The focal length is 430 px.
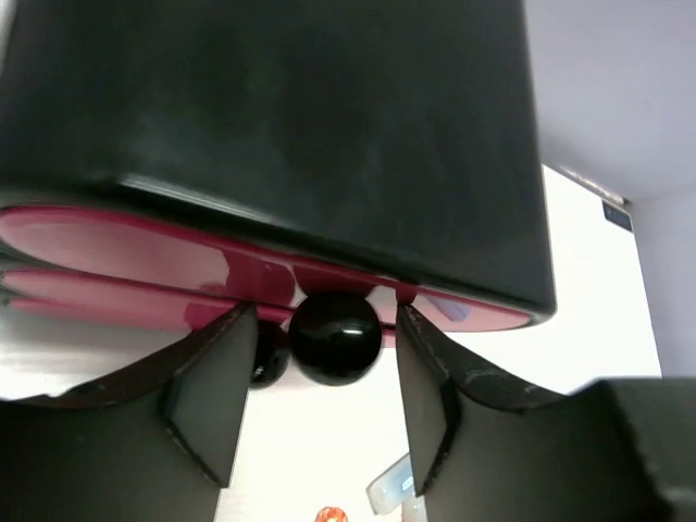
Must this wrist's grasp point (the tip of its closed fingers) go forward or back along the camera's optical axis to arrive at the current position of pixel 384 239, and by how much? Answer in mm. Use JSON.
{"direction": "back", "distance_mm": 35}

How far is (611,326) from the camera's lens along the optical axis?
606 mm

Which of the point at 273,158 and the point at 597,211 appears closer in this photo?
the point at 273,158

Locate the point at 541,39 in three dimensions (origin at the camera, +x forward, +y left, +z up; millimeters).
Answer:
(407, -194, 217)

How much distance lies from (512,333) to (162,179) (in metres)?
0.442

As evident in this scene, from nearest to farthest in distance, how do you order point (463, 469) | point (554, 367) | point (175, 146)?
point (463, 469) → point (175, 146) → point (554, 367)

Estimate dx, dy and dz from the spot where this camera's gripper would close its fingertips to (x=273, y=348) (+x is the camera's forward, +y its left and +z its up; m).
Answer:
(0.028, 0.022, -0.018)

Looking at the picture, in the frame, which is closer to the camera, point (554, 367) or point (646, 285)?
point (554, 367)

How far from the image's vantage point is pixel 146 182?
3.27 inches

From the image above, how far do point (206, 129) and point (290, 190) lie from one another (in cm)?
2.3

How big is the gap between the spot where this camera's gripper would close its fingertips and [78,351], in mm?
153

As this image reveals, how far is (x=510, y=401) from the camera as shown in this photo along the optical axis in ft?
0.218

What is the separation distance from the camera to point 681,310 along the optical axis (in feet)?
2.316

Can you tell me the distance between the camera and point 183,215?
0.088m

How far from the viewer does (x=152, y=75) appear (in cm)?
8.9

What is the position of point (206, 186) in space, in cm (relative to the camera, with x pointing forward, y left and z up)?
(8.9, 2.8, 1.6)

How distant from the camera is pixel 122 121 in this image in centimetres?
8.4

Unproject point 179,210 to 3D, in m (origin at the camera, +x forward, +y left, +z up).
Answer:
(0.087, 0.033, 0.011)

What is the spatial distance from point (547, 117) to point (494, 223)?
469 mm

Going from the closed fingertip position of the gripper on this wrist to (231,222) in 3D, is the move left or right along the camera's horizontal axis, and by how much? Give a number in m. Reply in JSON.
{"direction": "left", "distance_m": 0.018}

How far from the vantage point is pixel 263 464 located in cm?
26.7

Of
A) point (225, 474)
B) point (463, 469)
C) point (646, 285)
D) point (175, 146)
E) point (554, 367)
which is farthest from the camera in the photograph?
point (646, 285)

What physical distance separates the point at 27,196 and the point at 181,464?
5.9cm

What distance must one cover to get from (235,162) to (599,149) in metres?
0.656

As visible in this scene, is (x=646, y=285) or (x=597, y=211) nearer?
(x=597, y=211)

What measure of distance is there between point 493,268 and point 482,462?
89 millimetres

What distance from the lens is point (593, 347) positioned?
21.98 inches
